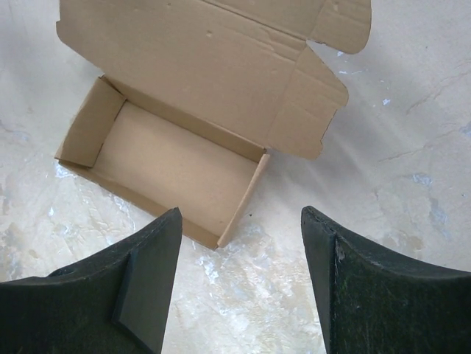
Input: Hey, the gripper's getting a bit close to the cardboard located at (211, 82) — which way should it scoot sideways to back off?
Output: right
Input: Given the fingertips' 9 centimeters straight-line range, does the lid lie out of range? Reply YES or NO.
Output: YES.
